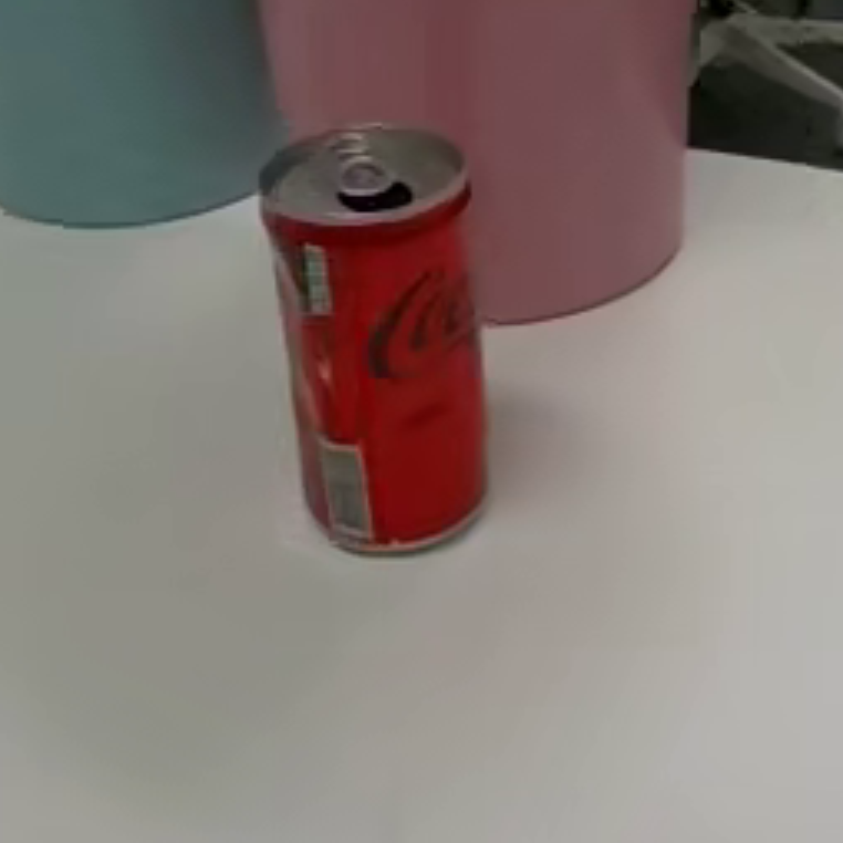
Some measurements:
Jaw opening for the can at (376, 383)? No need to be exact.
5 centimeters

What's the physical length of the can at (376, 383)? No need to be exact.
11 centimeters

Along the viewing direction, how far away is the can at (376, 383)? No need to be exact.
32 centimeters

